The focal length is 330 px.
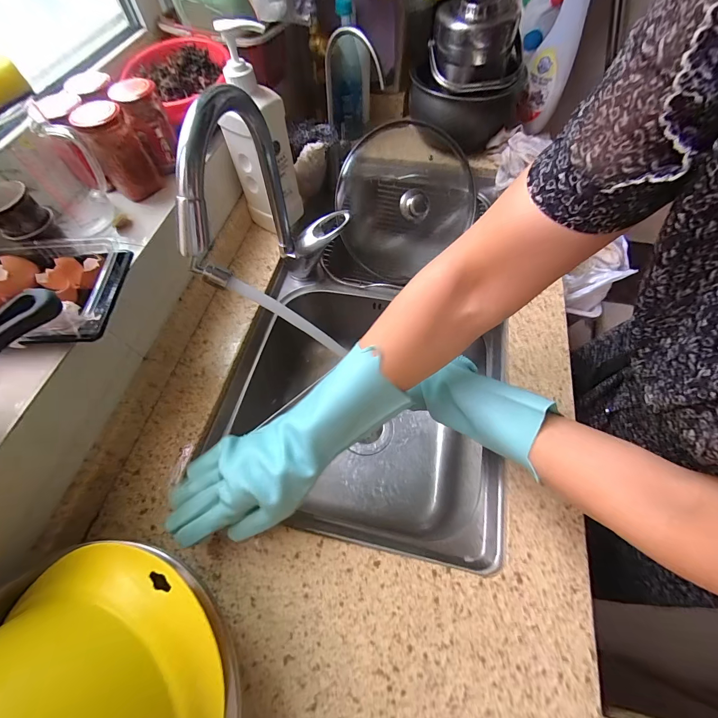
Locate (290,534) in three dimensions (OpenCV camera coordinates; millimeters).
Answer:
(-84, 213, 398)

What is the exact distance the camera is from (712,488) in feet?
0.743

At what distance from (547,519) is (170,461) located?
48.2cm

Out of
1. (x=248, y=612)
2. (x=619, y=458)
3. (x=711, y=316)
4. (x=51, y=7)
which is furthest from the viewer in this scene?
(x=51, y=7)

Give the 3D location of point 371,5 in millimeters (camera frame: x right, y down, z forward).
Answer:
(23, -680, 642)

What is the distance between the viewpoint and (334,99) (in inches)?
28.56

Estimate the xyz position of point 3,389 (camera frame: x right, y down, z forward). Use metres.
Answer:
(-0.386, 0.033, 0.351)

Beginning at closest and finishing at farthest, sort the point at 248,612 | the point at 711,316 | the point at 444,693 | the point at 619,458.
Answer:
the point at 711,316
the point at 619,458
the point at 444,693
the point at 248,612

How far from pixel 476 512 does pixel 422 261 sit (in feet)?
1.855

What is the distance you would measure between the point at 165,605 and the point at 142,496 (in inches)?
7.60

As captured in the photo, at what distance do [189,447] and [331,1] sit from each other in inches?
33.30

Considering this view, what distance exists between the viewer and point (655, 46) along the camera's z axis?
0.162 meters

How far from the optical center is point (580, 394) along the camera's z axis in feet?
1.696

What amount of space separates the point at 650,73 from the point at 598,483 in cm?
25.7

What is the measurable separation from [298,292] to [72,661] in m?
0.524

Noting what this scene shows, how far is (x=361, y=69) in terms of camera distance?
698 mm

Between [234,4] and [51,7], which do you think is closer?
[234,4]

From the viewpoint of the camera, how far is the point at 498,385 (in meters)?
0.343

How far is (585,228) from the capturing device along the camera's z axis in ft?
0.699

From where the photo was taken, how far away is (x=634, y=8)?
0.726m

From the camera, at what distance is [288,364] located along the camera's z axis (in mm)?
624

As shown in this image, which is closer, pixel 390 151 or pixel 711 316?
pixel 711 316

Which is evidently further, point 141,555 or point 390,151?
point 390,151
